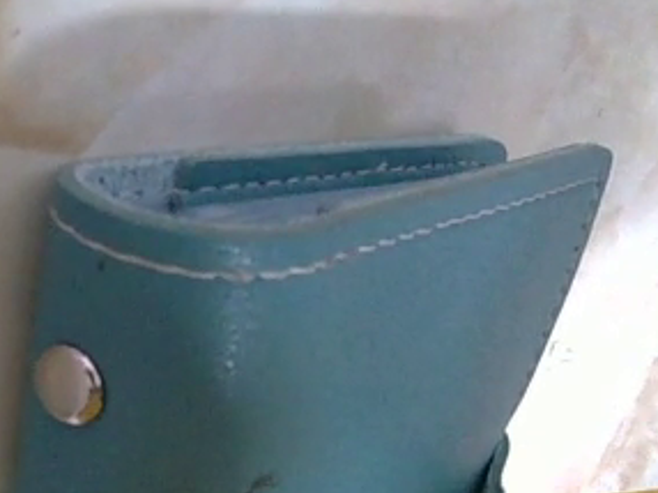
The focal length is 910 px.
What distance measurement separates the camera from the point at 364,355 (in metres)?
0.084

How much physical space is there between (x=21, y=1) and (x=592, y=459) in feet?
0.692

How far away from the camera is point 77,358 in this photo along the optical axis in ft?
0.227

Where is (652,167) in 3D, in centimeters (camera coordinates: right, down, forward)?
(6.1, -1.4, 19.1)

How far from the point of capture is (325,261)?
74 mm

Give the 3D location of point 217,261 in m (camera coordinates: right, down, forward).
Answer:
(-0.008, 0.001, 0.065)

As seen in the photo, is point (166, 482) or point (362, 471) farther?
point (362, 471)

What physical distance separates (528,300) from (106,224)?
62 mm

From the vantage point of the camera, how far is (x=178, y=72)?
0.080 meters

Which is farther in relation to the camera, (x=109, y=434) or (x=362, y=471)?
(x=362, y=471)

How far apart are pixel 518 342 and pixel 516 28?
0.134ft

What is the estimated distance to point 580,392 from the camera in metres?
0.211

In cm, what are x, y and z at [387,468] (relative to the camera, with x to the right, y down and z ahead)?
(0.6, 2.4, 9.8)

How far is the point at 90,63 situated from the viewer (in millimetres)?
71

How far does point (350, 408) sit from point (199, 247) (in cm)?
2.9

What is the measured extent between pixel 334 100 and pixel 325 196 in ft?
0.033

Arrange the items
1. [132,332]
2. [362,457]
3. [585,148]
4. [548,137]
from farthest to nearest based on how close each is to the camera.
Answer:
1. [548,137]
2. [585,148]
3. [362,457]
4. [132,332]

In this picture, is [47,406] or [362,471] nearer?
[47,406]

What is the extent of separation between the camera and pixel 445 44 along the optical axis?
113 mm

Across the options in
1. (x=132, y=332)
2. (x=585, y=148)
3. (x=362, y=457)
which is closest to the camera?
(x=132, y=332)

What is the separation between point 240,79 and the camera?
0.086m

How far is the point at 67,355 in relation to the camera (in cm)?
7.0
